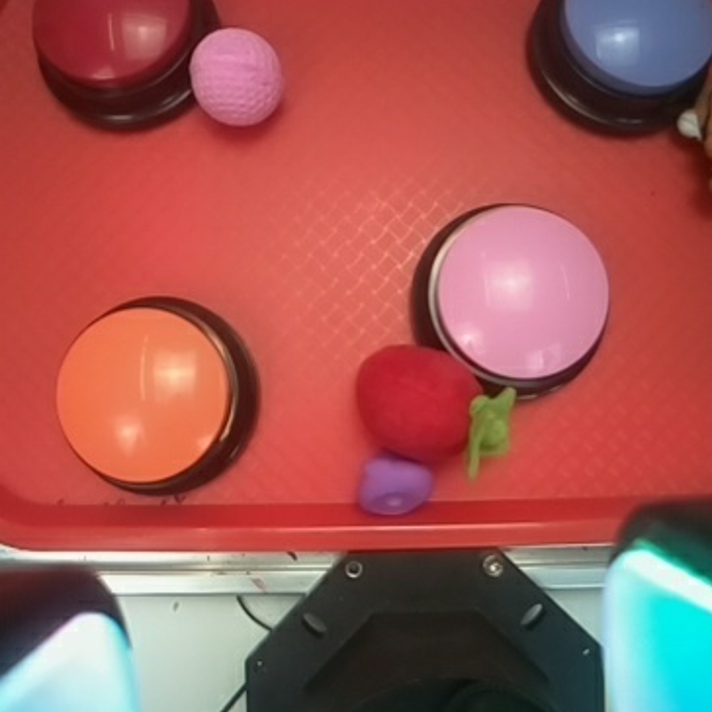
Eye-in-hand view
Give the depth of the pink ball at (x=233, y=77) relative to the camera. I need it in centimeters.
26 centimeters

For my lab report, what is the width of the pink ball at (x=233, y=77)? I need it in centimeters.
4 centimeters

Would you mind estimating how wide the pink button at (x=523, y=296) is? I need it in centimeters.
8 centimeters

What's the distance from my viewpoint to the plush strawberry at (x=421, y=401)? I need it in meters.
0.25 meters

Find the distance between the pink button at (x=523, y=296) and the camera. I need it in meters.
0.26 meters

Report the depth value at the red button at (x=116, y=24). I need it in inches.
10 inches

